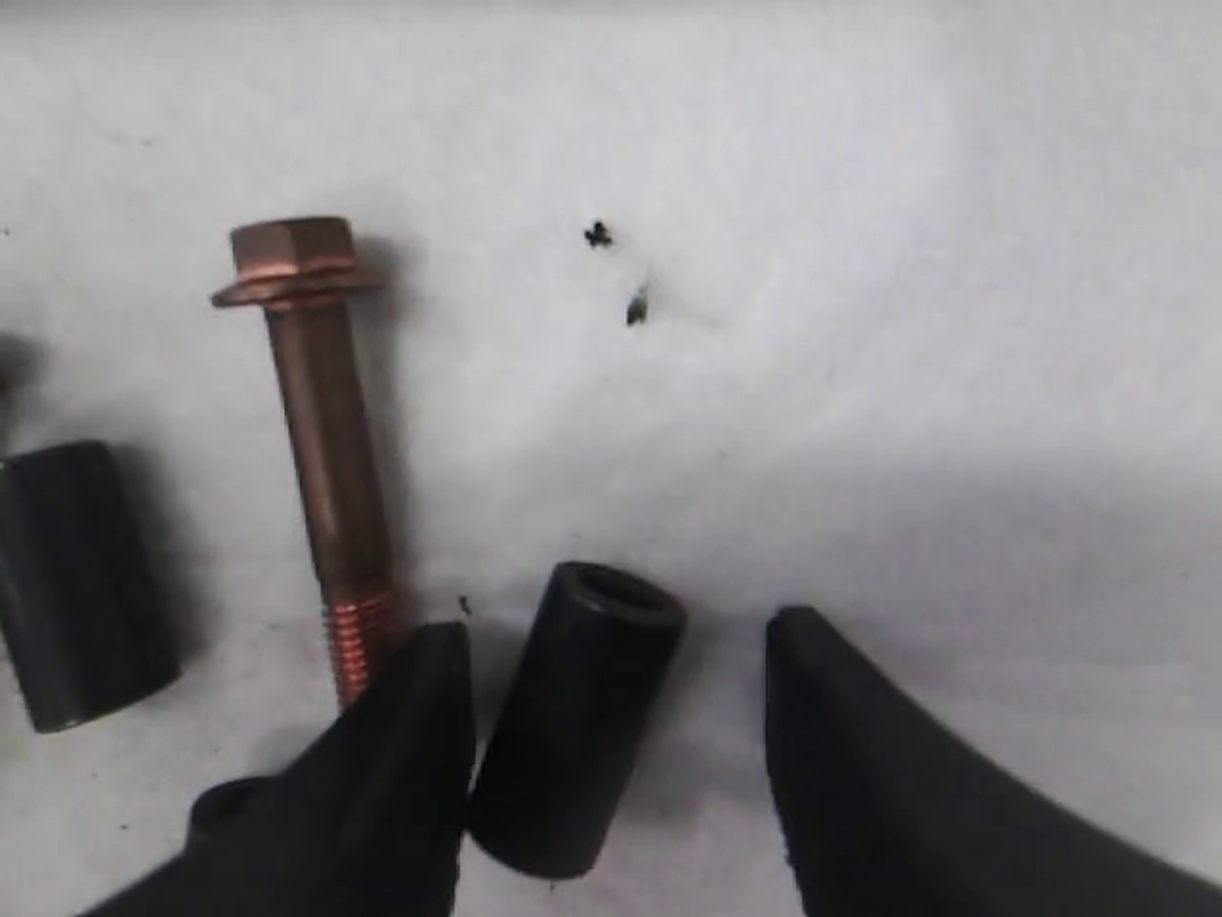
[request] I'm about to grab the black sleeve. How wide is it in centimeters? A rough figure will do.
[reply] Around 2 cm, I'd say.
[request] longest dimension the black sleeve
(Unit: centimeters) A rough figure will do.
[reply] Somewhere around 4 cm.
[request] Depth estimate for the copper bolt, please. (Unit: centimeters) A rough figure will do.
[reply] I'd estimate 12 cm.
